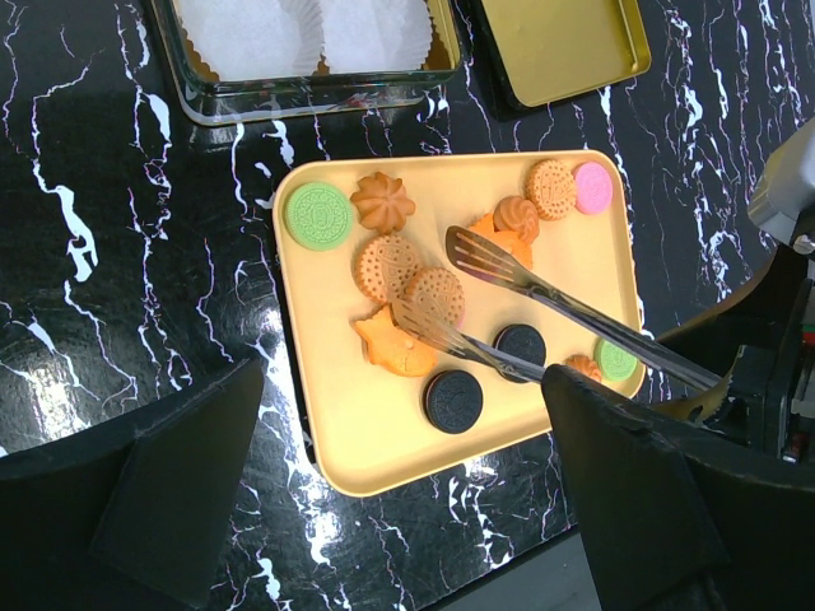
- After turning the image a quarter turn counterclockwise, would the pink cookie near [595, 187] sit above or below the round orange cookie near [389, 261]?
= above
- Suppose the arm on whichever side of the frame is closer handles the pink cookie near [595, 187]. Is that the right-side arm?
= yes
- From the middle of the image, which direction, right or left, should a sideways sweep go so that it reaches the border having never met the metal tin near [210, 101]?
= right
